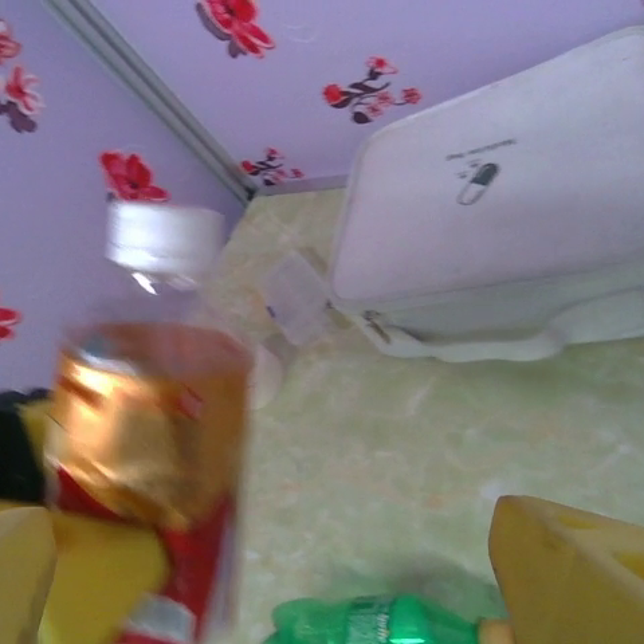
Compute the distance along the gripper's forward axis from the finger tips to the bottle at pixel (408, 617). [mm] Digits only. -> 133
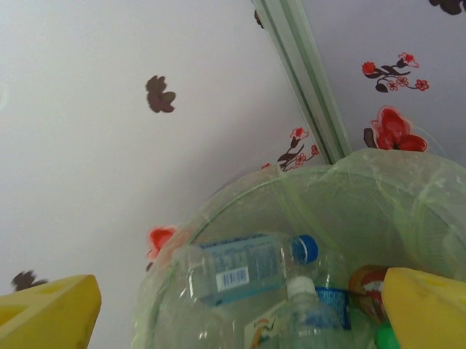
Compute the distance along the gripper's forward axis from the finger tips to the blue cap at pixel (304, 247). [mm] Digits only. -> 196
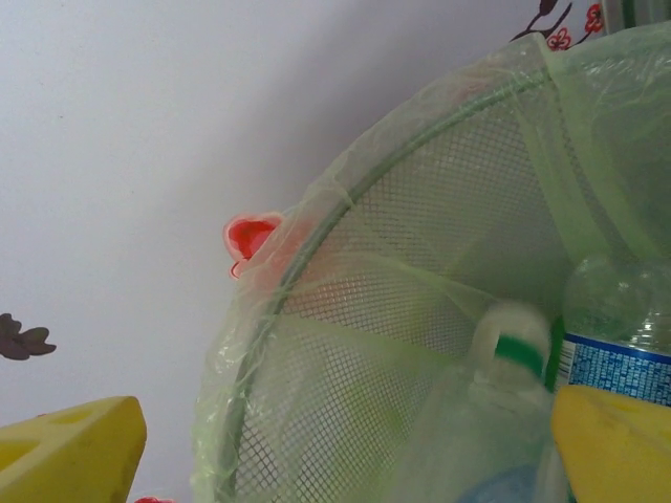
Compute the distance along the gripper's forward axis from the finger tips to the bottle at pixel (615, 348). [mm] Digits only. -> 91
